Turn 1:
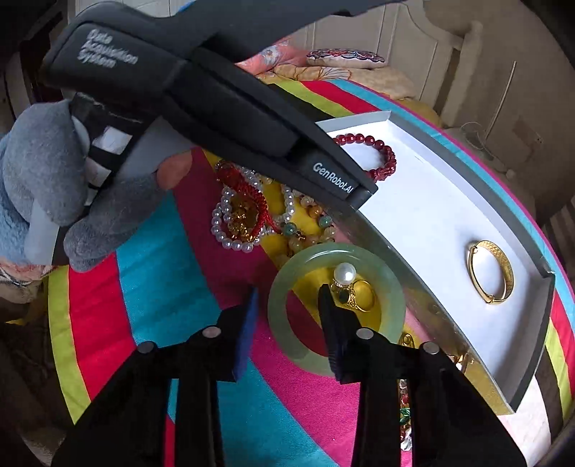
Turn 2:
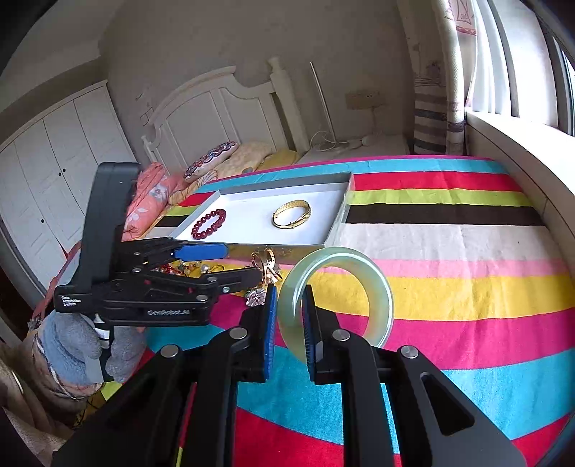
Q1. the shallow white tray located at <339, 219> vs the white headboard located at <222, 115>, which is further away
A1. The white headboard

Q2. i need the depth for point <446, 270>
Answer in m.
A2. About 0.173 meters

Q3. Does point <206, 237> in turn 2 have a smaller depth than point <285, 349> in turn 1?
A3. No

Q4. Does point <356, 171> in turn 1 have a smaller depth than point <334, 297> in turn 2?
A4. Yes

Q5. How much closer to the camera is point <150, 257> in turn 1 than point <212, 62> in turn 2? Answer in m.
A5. 0.872 meters

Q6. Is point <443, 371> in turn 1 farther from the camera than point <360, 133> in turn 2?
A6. No

